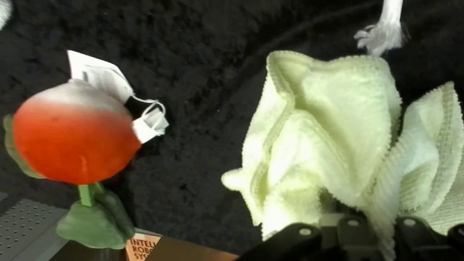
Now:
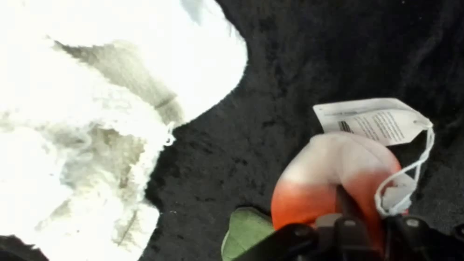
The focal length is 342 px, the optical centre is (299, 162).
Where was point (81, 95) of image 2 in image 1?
out of view
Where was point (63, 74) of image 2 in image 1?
out of view
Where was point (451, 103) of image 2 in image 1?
[142, 87]
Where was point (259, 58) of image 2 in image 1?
[24, 16]
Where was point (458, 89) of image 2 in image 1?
[145, 79]
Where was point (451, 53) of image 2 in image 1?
[138, 56]
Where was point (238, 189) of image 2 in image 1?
[14, 99]
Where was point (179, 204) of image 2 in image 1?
out of view
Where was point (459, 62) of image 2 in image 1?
[143, 63]
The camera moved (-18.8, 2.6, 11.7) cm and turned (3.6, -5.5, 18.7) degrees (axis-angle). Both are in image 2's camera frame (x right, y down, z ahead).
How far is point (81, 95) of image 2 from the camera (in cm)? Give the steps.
Match in image 1: out of view, so can't triangulate
Depth ~ 14.1 cm
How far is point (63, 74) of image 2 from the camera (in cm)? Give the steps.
Match in image 1: out of view, so can't triangulate
Depth ~ 14.3 cm
